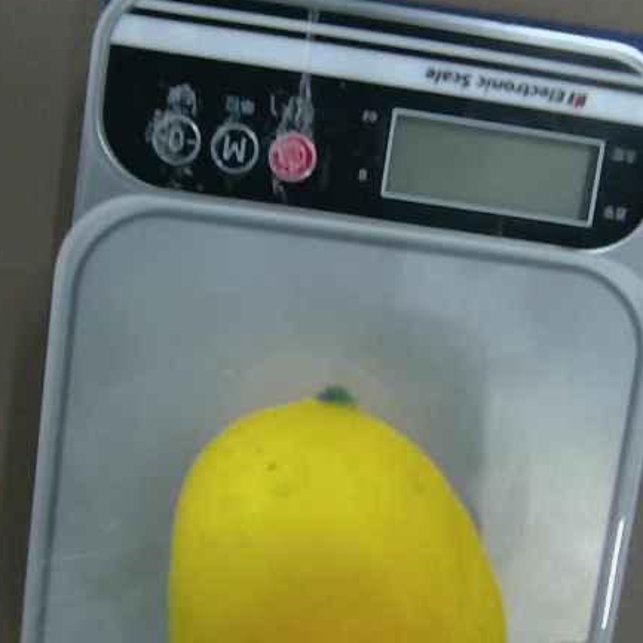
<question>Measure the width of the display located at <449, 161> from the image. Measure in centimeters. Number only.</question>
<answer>2.1</answer>
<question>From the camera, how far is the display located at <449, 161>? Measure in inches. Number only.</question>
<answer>6.6</answer>
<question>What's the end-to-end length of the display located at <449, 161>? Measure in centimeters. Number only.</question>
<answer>5.2</answer>
